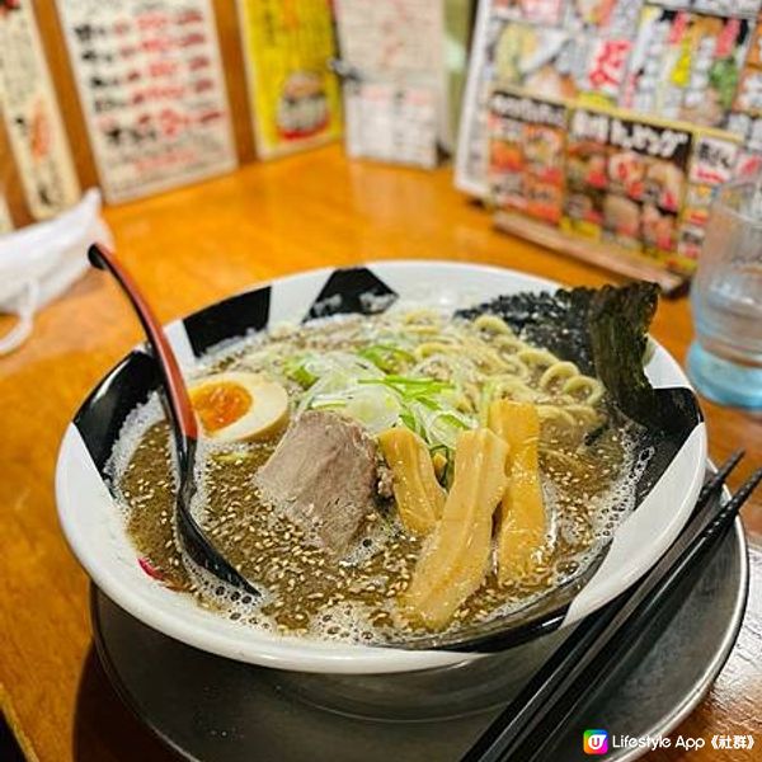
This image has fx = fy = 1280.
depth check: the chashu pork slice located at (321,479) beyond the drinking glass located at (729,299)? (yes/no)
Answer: no
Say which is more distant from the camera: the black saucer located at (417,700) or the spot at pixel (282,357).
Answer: the spot at pixel (282,357)
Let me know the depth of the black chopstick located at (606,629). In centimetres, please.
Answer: ~41.7 cm
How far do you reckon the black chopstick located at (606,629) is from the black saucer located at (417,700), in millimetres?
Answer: ~66 mm
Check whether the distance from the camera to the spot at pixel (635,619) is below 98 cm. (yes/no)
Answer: yes
